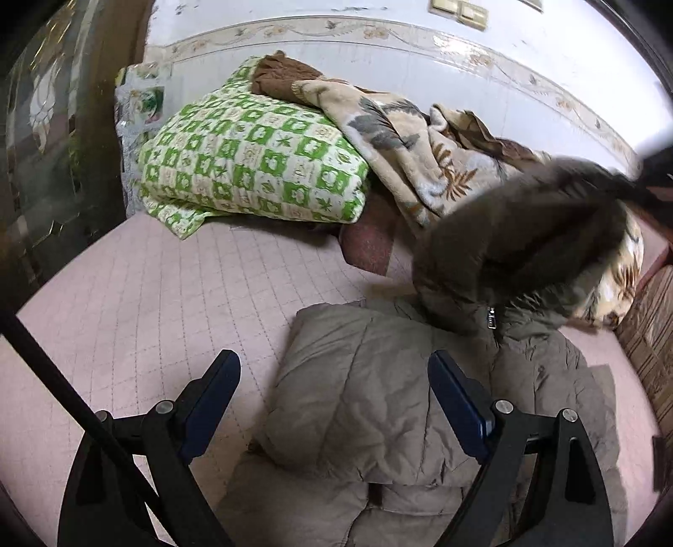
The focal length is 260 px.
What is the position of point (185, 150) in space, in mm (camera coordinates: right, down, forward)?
(-283, -249, 386)

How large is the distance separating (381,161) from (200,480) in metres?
0.461

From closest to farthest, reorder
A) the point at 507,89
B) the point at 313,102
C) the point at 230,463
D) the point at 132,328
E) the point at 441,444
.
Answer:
the point at 441,444 → the point at 230,463 → the point at 132,328 → the point at 313,102 → the point at 507,89

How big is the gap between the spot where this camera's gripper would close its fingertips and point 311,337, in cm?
11.6

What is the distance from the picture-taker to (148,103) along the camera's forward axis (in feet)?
1.608

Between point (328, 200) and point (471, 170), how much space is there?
0.310m

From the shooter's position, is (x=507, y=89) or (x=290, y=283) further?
(x=507, y=89)

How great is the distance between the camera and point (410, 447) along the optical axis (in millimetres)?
152

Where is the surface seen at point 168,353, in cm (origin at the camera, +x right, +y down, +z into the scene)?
(-19.6, 8.4, 25.0)

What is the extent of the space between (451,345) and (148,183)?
0.612 meters

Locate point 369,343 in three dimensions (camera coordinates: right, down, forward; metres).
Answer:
(0.033, 0.059, 0.241)

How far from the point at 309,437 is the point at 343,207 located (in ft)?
0.995

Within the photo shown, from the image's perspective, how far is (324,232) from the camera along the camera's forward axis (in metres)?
0.536

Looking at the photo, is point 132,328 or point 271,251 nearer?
point 132,328

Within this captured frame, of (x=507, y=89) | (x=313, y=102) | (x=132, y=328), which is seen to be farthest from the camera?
(x=507, y=89)

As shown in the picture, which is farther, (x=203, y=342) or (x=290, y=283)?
(x=290, y=283)

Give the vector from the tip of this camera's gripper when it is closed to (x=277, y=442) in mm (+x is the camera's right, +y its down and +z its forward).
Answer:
(-43, 86, 34)

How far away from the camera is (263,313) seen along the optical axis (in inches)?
13.27

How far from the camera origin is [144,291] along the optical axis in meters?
0.317

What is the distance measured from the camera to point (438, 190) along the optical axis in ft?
1.271

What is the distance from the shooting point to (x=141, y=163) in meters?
0.429

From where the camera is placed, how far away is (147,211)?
1.637ft

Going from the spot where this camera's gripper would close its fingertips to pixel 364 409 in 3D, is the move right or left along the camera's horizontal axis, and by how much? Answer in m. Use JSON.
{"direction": "right", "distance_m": 0.022}

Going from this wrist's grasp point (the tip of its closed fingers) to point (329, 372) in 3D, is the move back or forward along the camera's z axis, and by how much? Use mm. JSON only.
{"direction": "forward", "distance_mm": 80}

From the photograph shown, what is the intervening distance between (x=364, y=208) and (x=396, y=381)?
33.5cm

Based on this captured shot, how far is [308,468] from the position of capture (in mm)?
150

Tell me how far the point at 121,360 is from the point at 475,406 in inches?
13.43
